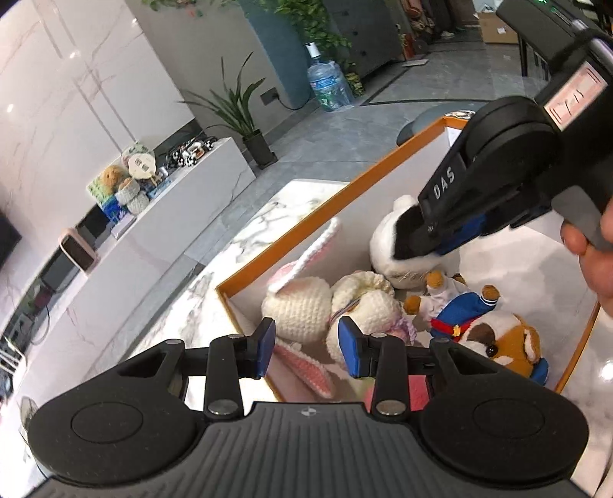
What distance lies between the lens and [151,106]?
1282mm

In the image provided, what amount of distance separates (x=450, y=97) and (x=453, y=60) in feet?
4.015

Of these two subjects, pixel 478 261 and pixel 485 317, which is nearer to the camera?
pixel 485 317

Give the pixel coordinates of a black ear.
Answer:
(399, 245)

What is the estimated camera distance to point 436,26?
316.3cm

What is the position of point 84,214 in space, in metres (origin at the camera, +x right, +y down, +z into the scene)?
(-1.199, -0.222, 1.162)

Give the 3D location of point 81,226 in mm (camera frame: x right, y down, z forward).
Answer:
(-1233, -162, 1181)

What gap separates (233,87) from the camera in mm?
1630

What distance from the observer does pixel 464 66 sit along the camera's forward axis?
6.194 feet

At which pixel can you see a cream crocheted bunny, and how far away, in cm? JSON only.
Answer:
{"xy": [307, 303], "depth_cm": 20.5}

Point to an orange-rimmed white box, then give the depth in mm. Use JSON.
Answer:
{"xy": [291, 232], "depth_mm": 222}

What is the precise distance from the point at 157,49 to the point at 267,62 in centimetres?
85.2

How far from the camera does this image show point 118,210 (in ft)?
4.181

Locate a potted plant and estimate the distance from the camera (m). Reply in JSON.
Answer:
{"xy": [241, 111], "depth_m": 1.521}

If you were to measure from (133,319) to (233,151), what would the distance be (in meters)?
1.043

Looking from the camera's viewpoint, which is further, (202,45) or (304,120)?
(304,120)

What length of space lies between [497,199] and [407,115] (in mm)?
1672

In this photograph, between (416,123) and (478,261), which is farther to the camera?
(416,123)

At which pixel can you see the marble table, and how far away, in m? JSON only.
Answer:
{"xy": [245, 238], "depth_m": 0.456}

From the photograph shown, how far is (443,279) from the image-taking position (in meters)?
0.201

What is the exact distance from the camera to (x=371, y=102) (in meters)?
1.854

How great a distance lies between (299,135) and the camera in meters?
1.863
